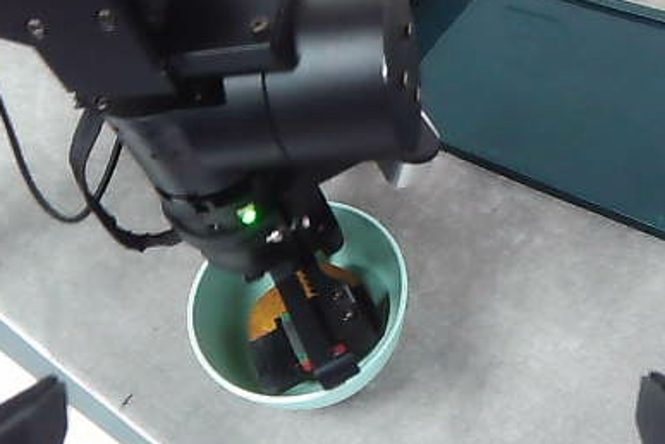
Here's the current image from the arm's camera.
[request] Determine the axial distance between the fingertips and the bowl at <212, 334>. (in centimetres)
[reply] About 26.5 cm.
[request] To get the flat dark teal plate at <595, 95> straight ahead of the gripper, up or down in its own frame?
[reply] Down.
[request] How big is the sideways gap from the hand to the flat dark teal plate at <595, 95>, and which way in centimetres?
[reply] Right 15.8 cm.
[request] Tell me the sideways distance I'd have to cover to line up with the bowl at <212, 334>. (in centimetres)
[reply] Left 7.7 cm.
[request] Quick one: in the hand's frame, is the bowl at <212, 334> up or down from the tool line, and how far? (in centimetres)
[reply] Down 14.2 cm.
